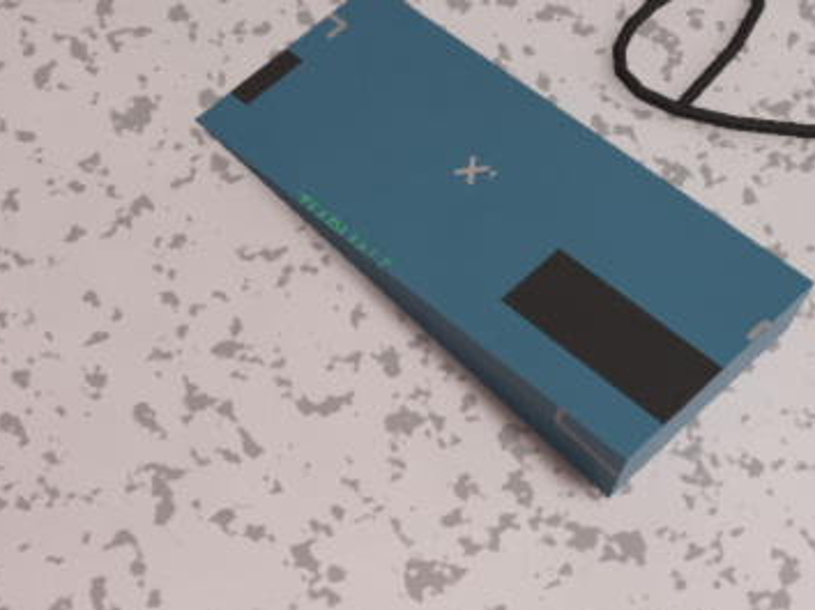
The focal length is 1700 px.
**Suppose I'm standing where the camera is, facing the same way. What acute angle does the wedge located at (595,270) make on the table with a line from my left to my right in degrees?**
about 45 deg

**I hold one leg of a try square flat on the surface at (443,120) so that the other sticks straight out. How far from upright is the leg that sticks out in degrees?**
about 9 deg

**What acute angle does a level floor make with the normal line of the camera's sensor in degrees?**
about 62 deg

